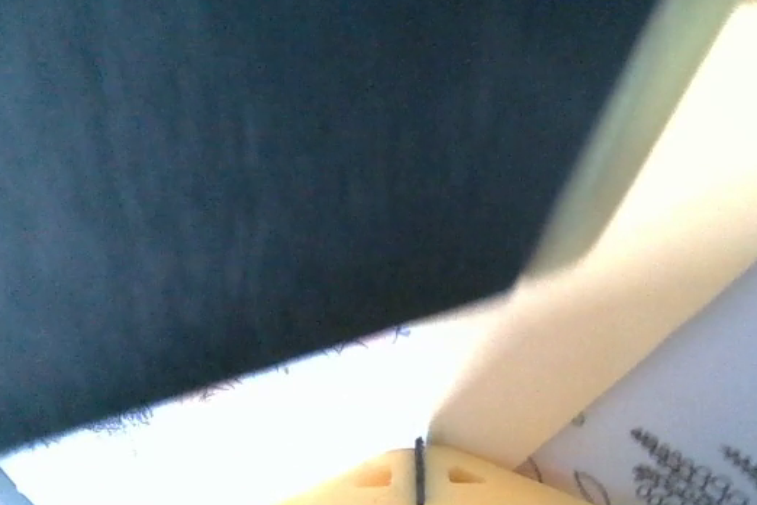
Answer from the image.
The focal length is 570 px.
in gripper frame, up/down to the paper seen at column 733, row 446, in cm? up 2.5
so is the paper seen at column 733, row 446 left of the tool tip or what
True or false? false
